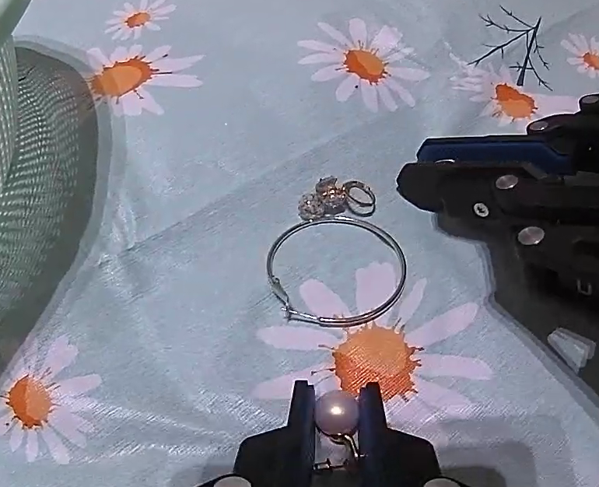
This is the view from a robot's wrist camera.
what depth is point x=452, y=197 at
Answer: 0.15 metres
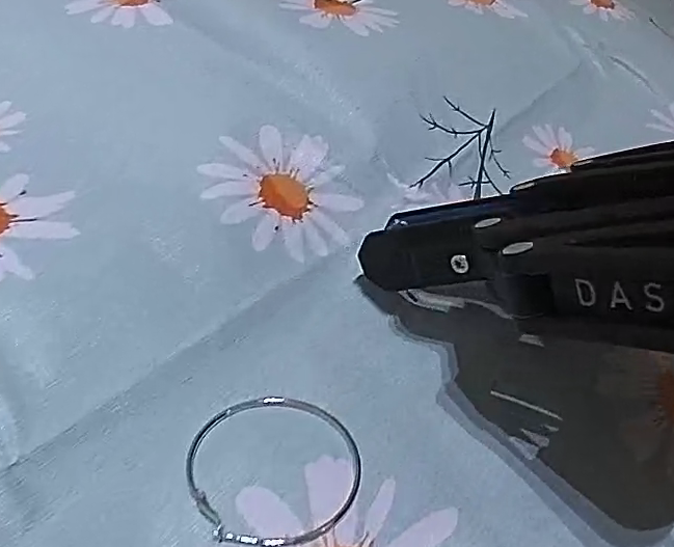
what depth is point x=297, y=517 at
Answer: 0.15 metres
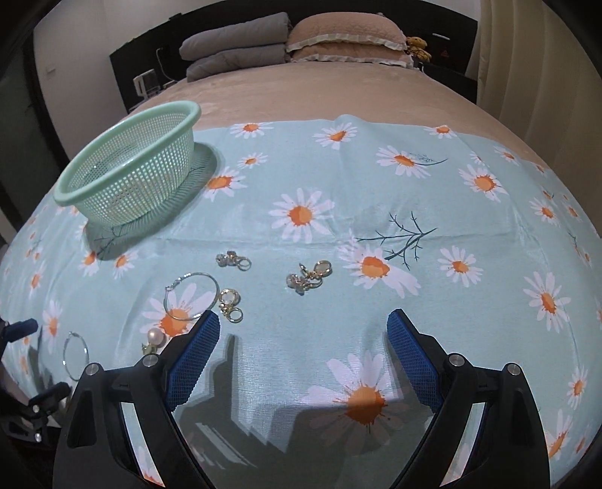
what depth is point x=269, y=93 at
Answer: 0.44 metres
